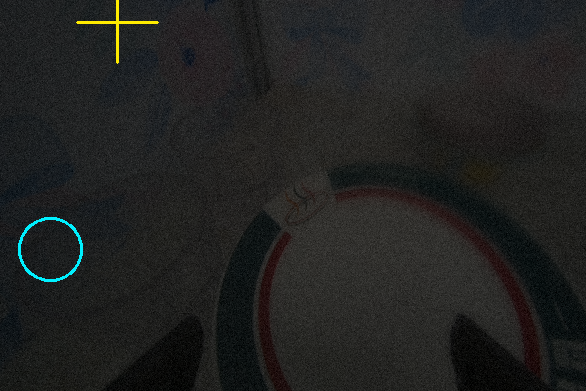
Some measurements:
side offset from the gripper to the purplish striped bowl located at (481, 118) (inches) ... 7.2 right
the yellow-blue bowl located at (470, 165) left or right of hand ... right
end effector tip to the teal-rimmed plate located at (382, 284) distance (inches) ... 3.3
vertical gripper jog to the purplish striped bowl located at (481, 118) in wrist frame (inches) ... 0.7 up
